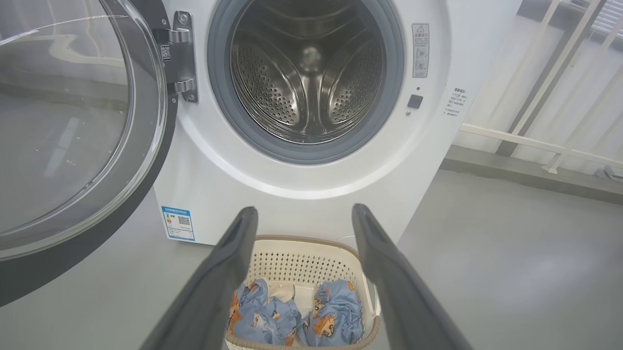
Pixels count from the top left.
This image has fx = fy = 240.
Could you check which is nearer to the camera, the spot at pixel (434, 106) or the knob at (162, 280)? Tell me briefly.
I don't see any knob in this image.

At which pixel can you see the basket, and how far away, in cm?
(302, 253), 55 centimeters

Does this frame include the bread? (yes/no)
No.

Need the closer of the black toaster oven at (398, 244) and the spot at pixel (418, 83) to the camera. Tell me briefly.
I don't see the black toaster oven anywhere in the frame.

